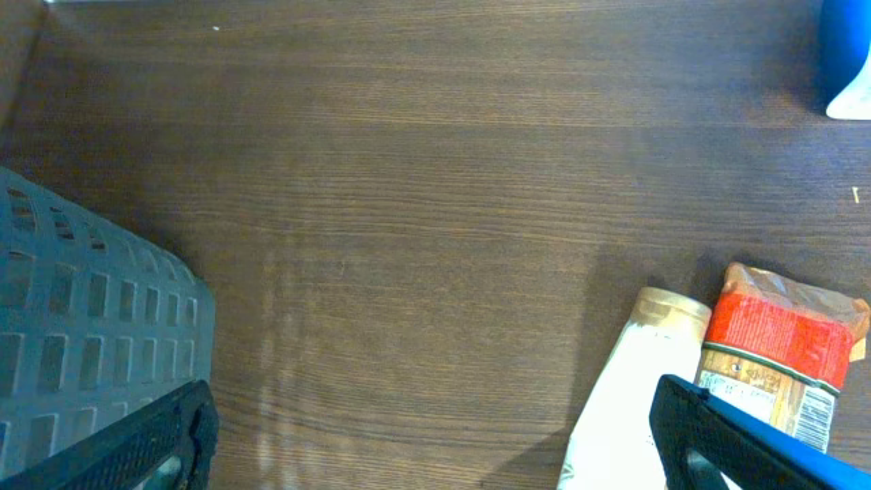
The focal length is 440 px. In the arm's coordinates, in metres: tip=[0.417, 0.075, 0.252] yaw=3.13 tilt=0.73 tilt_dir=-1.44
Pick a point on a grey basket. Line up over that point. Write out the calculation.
Grey basket: pixel (106, 306)
Going straight down, the gripper lands at: (476, 377)
Gap right in the picture ≈ -0.200 m
Gap up in the picture ≈ 0.037 m
Picture right, in the arm's axes = (cos(yaw), sin(yaw)) = (cos(3.13), sin(3.13)) = (-1.000, 0.012)
Picture up, in the arm's axes = (-sin(yaw), cos(yaw)) = (-0.012, -1.000)
Move = gap right × picture right + gap up × picture up = -0.200 × (-1.000, 0.012) + 0.037 × (-0.012, -1.000) = (0.200, -0.039) m
Target = tip + move = (0.417, 0.075) + (0.200, -0.039) = (0.617, 0.036) m
Length of the move = √(0.200² + (-0.039)²) = 0.204 m
Lined up before moving (within 0.02 m)? 0.204 ≥ 0.02, so no
